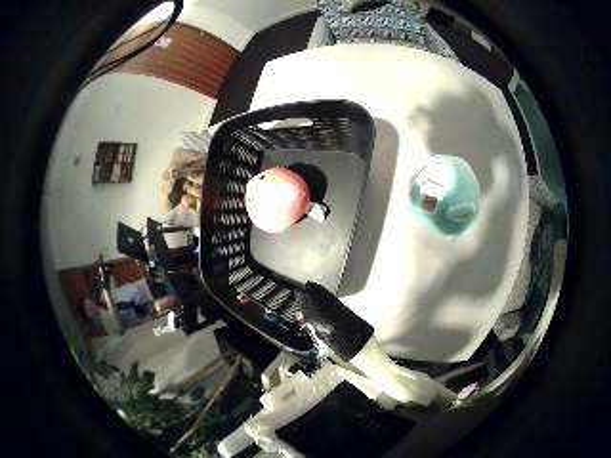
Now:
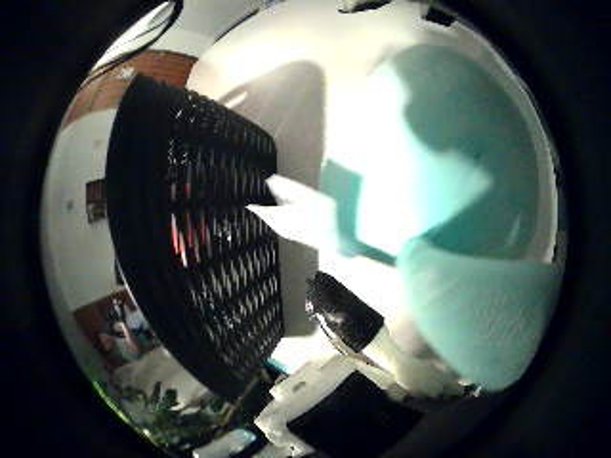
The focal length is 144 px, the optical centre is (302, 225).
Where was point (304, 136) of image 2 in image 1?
[385, 166]
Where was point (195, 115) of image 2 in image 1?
moved
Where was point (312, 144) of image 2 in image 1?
[388, 172]
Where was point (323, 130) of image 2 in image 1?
[396, 167]
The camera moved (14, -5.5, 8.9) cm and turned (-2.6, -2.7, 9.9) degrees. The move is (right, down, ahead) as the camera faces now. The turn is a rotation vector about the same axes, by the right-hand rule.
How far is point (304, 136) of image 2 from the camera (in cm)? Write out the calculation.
Match in image 1: (385, 166)
Lens distortion: too large to triangulate
Depth by eye ≈ 13.1 cm
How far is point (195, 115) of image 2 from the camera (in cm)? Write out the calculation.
Match in image 1: it moved, so can't triangulate
Depth by eye ≈ 6.0 cm
